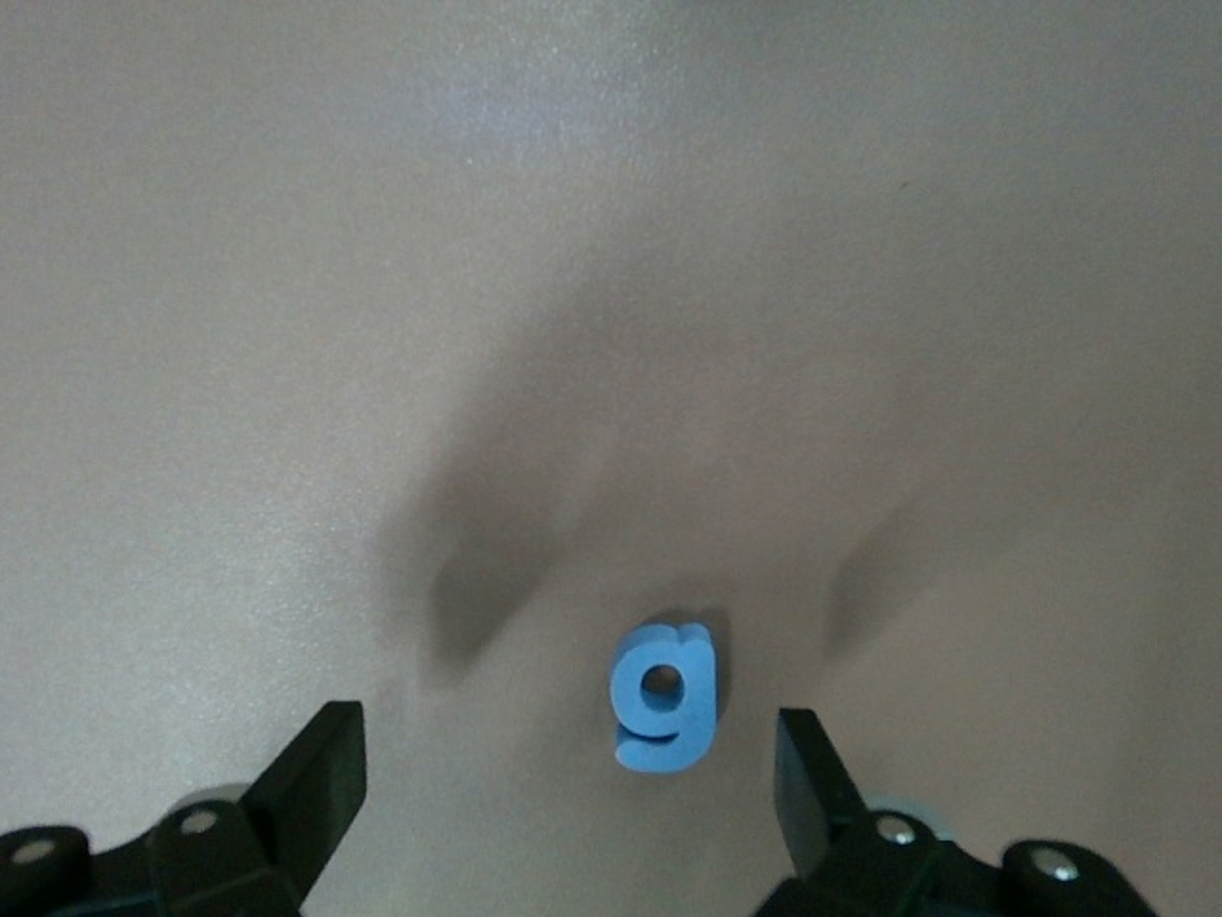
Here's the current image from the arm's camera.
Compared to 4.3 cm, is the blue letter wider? nope
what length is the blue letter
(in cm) about 3.4 cm
